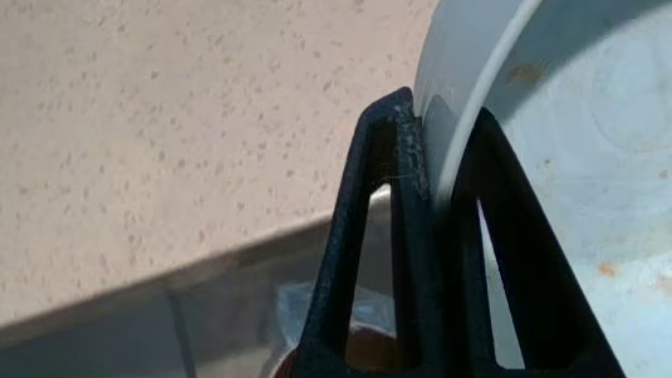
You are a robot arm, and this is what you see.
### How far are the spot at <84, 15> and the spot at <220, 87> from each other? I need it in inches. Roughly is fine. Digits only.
3

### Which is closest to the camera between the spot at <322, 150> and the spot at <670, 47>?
spot at <670, 47>

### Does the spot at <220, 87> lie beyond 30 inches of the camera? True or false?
False.

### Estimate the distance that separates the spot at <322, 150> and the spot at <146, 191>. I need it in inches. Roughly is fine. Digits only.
3

